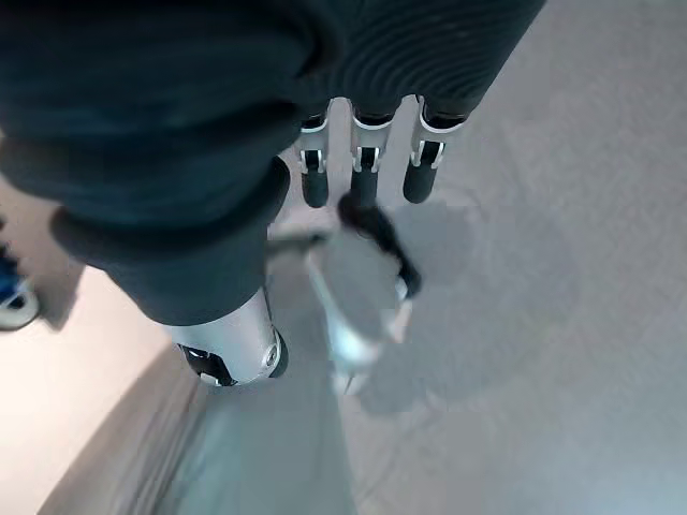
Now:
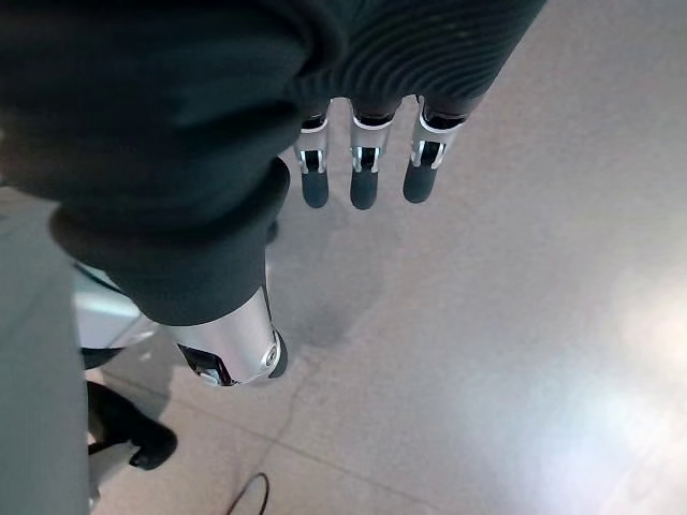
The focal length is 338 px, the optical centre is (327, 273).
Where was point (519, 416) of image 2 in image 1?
out of view
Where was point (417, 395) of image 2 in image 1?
[545, 496]
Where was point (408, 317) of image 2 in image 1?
[554, 406]
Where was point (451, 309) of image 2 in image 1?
[613, 412]
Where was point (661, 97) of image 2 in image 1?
out of view
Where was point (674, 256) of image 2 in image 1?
out of view
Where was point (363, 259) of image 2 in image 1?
[511, 328]
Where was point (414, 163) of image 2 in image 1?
on the gripper
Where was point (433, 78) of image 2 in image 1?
on the gripper
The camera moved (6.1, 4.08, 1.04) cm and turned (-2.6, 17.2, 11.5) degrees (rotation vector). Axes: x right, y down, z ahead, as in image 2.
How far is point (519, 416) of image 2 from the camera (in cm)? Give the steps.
In image 1: out of view, so can't triangulate
Depth by eye ~ 61.0 cm
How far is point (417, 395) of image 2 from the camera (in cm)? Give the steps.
In image 1: (545, 496)
Lens distortion: small
Without the rotation = (545, 496) rotated by (2.6, -17.2, -11.5) degrees = (449, 415)
Disparity in x = 449 - 417 = 32 px
Pixels from centre = 449 - 327 = 122 px
Depth = (focal length * move right - pixels from centre * move ahead) / disparity = (338 * 6.1 - 122 * 1.04) / 32 = (2061.8 - 126.88) / 32 = 1934.92 / 32 = 60.5 cm
